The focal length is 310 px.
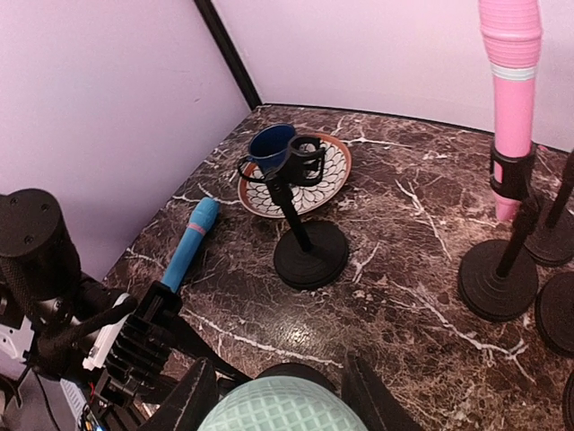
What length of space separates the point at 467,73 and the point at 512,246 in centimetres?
35.0

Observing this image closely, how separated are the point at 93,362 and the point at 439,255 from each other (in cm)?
39.6

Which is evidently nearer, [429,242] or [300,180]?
[300,180]

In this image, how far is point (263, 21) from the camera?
1.986ft

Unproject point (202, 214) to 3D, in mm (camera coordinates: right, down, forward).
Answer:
(-138, -3, 544)

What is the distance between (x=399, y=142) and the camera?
1.740 feet

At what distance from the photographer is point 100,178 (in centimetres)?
59.0

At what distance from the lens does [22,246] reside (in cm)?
13.7

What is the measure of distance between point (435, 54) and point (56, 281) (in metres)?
0.605

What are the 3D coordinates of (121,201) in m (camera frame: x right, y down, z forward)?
(-0.361, -0.033, 0.642)

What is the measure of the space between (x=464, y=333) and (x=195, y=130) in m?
0.720

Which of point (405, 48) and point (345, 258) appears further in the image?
point (405, 48)

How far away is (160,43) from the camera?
1.970ft

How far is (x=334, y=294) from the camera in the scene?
1.302 ft

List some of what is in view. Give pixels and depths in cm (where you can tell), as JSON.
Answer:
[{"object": "blue microphone", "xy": [189, 241], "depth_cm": 52.1}, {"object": "patterned plate", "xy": [334, 175], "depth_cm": 52.0}, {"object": "blue cup", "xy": [269, 146]}, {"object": "empty stand", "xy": [310, 255], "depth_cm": 42.8}]

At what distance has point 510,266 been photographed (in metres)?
0.272

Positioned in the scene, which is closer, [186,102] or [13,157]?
[13,157]

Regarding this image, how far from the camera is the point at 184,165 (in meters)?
0.752
